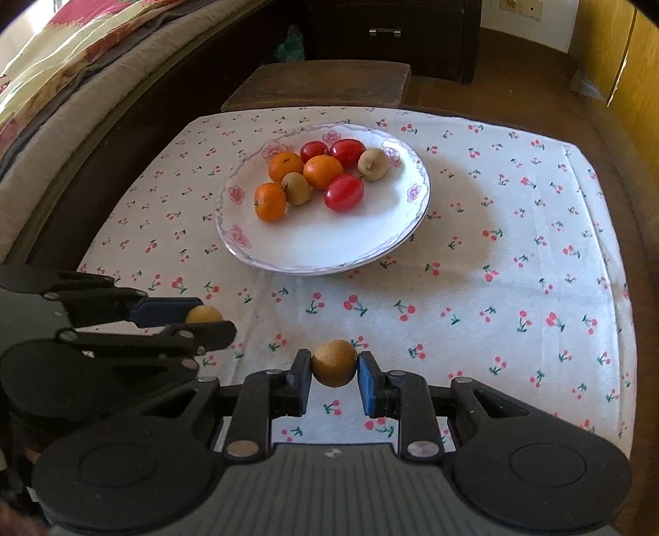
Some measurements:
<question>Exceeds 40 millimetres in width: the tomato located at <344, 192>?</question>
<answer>no</answer>
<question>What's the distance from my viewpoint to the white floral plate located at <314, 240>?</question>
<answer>251 millimetres</answer>
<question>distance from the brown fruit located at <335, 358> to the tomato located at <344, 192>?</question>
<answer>156 millimetres</answer>
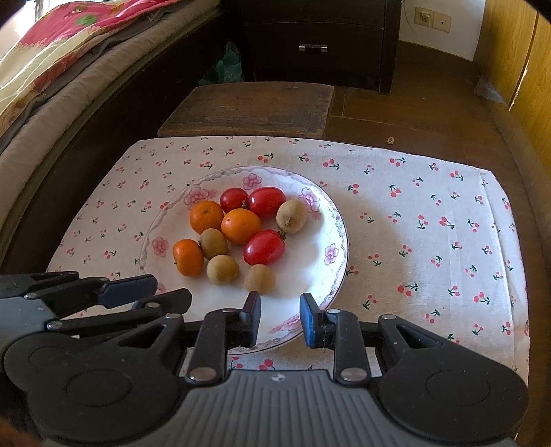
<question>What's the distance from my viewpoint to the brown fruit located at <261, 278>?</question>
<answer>201 millimetres</answer>
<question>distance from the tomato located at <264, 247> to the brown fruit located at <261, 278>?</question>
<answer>27 millimetres</answer>
